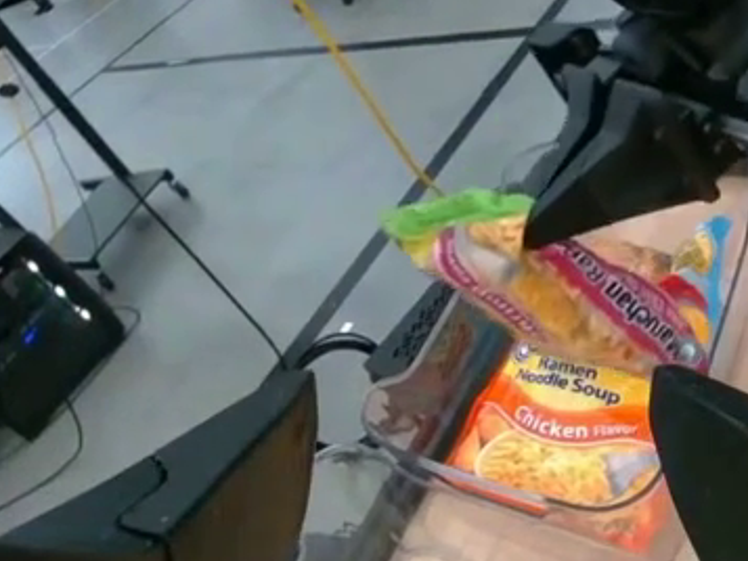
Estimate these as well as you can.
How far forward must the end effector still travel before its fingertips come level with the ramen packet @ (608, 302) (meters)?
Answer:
approx. 0.203 meters
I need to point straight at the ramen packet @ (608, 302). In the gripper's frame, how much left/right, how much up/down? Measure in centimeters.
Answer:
right by 8.1 centimeters, down by 6.9 centimeters
